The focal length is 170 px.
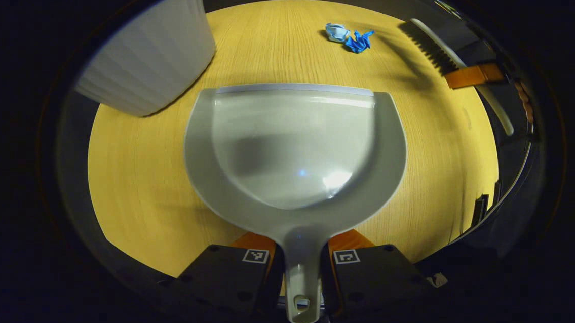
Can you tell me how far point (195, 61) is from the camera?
0.131m

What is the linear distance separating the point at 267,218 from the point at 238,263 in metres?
0.058

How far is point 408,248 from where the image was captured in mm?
145

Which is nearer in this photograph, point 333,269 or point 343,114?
point 333,269

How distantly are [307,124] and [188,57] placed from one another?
15.8 cm

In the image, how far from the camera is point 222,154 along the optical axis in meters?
0.148

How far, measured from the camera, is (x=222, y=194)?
0.417 feet

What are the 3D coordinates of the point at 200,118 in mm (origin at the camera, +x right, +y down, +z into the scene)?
(-84, -46, 135)

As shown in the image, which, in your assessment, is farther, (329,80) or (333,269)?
(329,80)

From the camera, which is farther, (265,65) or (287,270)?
(265,65)

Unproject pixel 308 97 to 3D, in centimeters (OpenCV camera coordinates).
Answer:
(2.0, -7.1, 14.7)

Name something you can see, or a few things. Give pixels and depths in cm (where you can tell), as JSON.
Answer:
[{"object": "dustpan", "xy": [296, 145], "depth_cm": 14.9}, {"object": "table", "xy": [139, 175]}, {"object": "blue crumpled trash", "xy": [345, 34]}]

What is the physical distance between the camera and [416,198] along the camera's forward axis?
0.492 feet

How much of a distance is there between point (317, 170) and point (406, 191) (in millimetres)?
116

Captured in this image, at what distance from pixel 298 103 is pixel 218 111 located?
3.23 inches

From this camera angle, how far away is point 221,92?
0.473 feet

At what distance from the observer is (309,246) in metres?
0.096

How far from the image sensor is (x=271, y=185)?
0.478ft
